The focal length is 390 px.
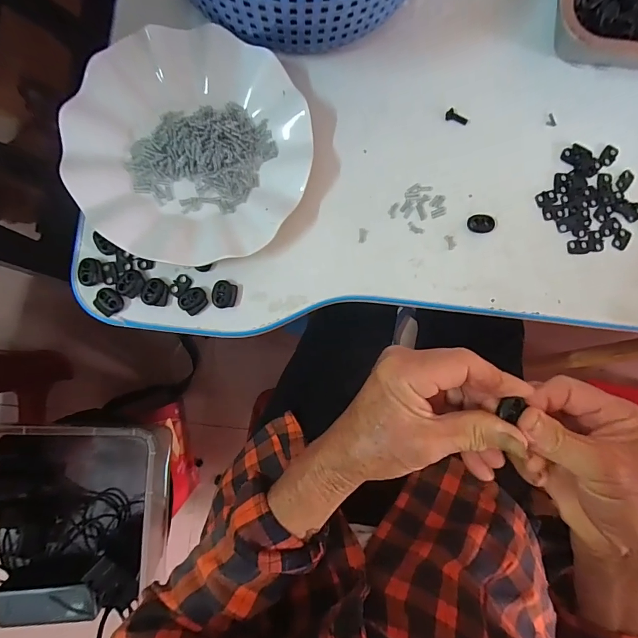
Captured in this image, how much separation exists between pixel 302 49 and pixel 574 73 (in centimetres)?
24.0

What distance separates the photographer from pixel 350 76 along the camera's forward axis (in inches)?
13.04

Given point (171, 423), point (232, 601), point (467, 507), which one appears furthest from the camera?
point (171, 423)

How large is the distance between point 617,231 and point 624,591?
10.34 inches

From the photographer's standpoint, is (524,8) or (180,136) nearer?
(180,136)

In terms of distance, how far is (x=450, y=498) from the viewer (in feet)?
1.31

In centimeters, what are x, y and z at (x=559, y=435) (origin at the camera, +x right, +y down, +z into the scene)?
(14.3, 6.9, 23.2)

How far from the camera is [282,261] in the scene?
31.2cm

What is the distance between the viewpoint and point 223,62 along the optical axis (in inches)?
12.26

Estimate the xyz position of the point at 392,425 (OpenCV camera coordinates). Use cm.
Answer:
(4.4, 6.4, 23.3)

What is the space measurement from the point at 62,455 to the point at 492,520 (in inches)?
23.16

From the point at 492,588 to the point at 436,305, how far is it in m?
0.27

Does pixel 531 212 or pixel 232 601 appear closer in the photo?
pixel 232 601

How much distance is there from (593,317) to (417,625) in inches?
10.92

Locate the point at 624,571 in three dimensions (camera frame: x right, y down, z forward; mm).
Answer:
(182, 151, 233)

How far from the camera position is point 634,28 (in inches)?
11.83

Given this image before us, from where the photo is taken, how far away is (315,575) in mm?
332

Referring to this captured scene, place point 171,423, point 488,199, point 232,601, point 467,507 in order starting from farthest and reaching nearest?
point 171,423, point 467,507, point 488,199, point 232,601

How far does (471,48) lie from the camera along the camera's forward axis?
0.34 metres

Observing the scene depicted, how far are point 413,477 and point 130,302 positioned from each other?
331 mm

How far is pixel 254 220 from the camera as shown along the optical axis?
0.968 feet

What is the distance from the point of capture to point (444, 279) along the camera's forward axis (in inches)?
12.51

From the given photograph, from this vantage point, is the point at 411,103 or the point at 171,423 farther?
the point at 171,423
